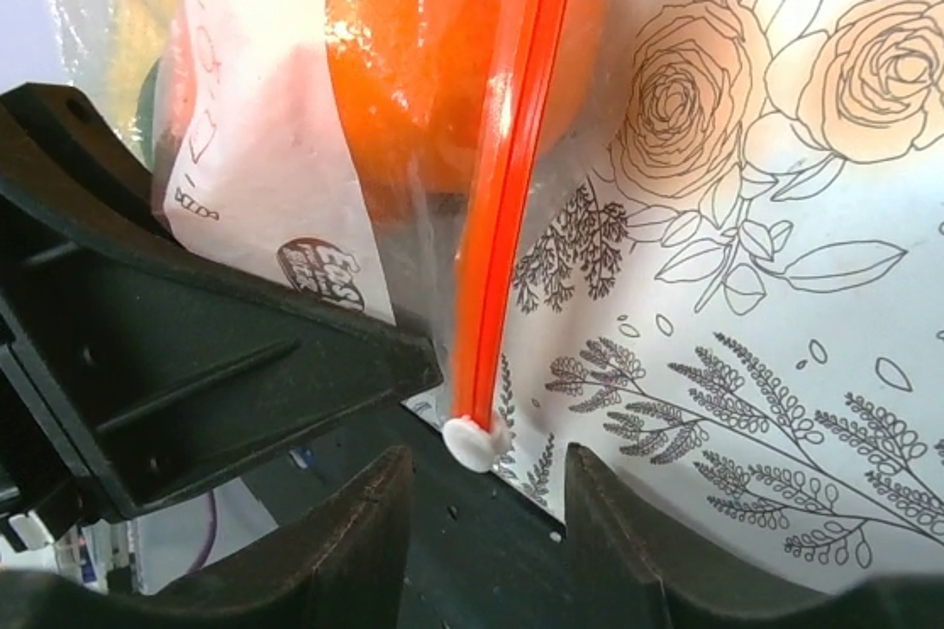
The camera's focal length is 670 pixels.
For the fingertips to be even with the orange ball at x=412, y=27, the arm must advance 3.5 centimetres.
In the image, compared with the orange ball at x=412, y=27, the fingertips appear lower.
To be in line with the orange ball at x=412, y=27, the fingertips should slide 1.2 centimetres to the left.
